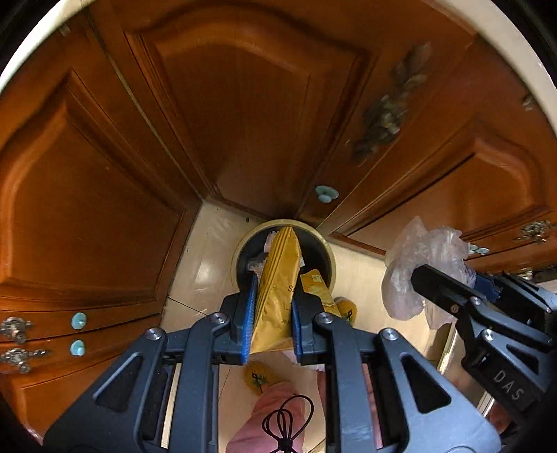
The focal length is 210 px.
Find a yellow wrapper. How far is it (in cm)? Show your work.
Position in the image: (273, 305)
Opposite edges: (258, 288), (293, 291)
Size in the image = √((293 - 258)² + (291 - 288)²) = 35 px
True size ≈ 1.7 cm
Depth = focal length × true size / size in the image = 210 × 1.7 / 35 = 10.2 cm
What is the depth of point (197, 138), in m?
0.317
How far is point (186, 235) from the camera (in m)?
0.735
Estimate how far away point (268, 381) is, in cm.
60.1
